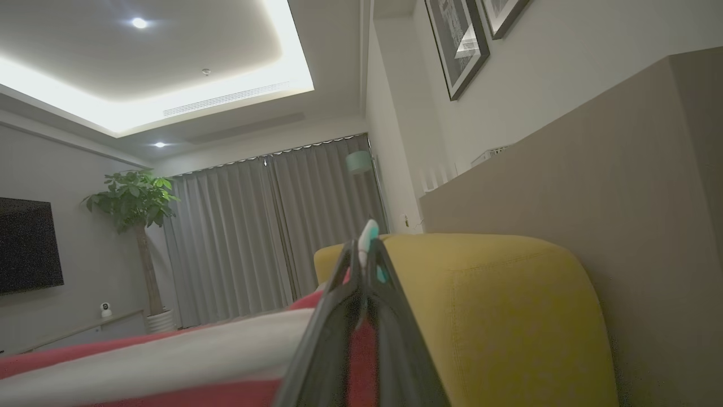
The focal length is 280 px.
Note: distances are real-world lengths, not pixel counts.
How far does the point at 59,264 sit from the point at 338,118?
10.664ft

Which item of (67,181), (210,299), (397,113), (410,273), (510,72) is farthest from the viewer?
(210,299)

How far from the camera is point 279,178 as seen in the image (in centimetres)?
376.9

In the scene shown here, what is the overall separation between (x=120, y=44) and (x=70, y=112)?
105.4 centimetres

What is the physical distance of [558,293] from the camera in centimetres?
48.1

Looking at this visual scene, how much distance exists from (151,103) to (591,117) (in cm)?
347.3

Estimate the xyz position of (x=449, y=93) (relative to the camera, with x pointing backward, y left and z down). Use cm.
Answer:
(-152.6, -48.6, -73.2)

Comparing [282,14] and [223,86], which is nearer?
[282,14]

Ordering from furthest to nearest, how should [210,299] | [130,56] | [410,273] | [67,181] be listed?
1. [210,299]
2. [67,181]
3. [130,56]
4. [410,273]

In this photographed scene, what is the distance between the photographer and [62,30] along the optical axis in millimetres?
1690

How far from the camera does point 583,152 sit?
0.49 m

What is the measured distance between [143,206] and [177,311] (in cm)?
150.3

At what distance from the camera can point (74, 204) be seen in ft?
8.29

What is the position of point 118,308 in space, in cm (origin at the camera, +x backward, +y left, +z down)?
(-275.4, 247.7, 83.6)

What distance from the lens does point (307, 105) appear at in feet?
10.78

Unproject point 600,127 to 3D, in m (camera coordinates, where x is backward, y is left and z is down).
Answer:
(-0.449, -0.397, -0.164)

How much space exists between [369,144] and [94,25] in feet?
9.22

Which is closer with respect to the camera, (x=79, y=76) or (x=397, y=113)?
(x=397, y=113)

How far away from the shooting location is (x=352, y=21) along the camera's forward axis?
2.16 meters

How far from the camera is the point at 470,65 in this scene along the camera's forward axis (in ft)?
4.05

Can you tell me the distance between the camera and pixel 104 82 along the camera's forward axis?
7.362ft

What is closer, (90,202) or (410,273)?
(410,273)

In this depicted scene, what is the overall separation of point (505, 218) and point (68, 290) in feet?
11.05
